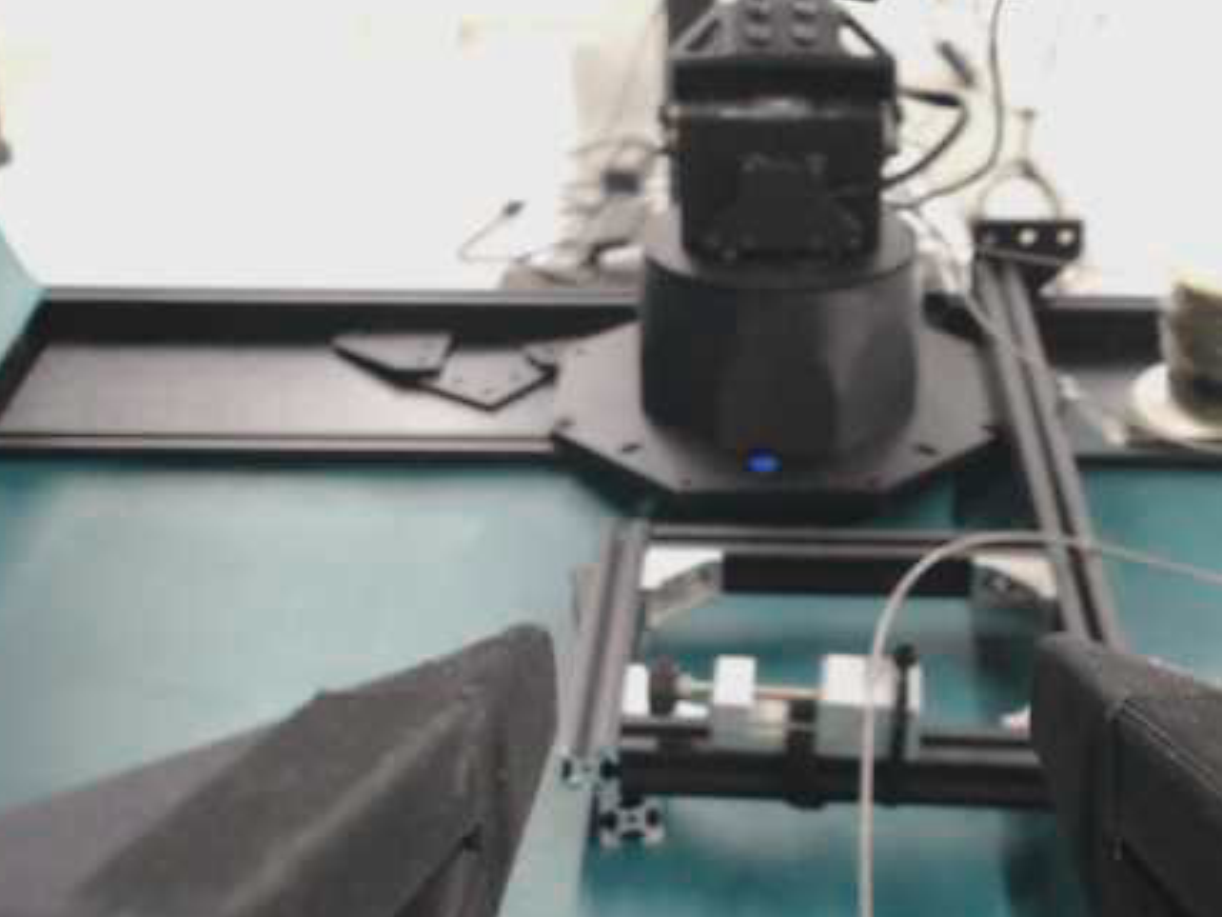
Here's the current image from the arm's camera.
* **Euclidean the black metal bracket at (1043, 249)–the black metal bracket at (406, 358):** 34 centimeters
